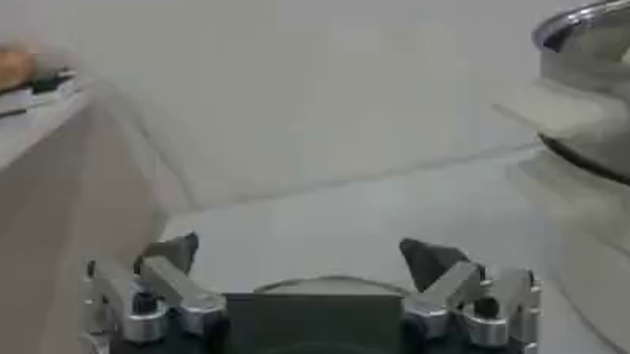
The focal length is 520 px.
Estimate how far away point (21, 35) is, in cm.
73.7
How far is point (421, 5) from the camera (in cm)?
67.2
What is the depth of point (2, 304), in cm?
84.4
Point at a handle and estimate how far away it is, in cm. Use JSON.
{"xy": [564, 110], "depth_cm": 31.5}
